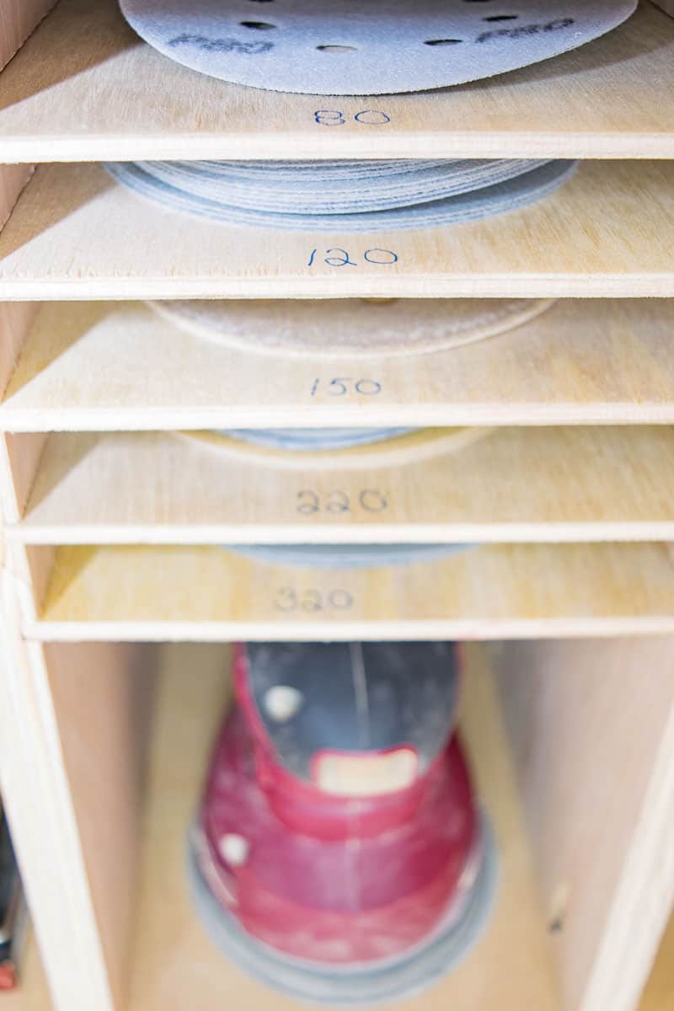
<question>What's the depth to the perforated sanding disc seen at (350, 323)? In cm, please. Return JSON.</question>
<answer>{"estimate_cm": 43.0}</answer>
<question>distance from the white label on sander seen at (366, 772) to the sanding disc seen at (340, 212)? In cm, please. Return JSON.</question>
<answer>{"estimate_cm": 23.4}</answer>
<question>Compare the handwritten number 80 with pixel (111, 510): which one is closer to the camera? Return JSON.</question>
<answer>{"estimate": "handwritten number 80"}</answer>
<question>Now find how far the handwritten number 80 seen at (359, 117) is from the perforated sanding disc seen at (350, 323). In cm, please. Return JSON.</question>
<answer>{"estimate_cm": 8.3}</answer>
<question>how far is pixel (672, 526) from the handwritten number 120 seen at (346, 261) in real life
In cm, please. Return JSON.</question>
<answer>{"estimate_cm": 12.5}</answer>
